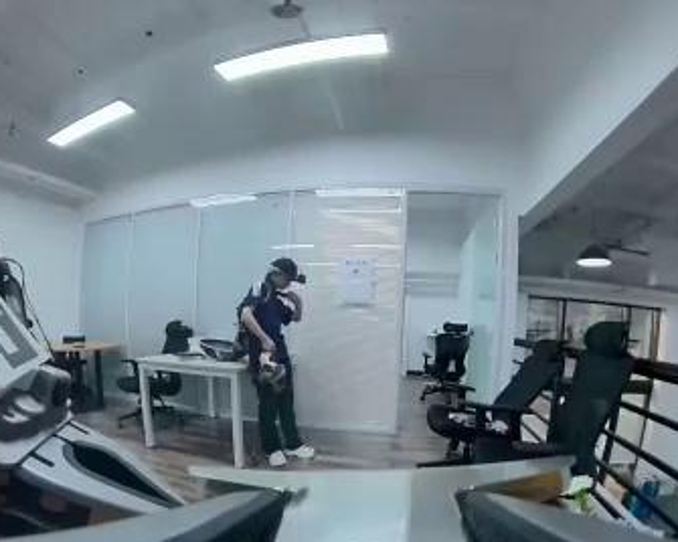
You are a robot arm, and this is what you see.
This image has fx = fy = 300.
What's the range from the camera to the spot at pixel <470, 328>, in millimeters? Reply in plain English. Measured from the camera, the spot at pixel <470, 328> is 3415 millimeters away.
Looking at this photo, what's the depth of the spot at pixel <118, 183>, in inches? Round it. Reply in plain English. In this image, the depth of the spot at pixel <118, 183> is roughly 154 inches.
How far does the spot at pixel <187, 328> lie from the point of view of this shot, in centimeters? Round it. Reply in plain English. Seen from the camera, the spot at pixel <187, 328> lies at a depth of 302 centimeters.
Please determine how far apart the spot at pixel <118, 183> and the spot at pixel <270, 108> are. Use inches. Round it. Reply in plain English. The estimated distance from the spot at pixel <270, 108> to the spot at pixel <118, 183> is 94 inches.
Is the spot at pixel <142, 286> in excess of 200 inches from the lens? No
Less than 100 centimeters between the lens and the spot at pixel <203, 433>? No
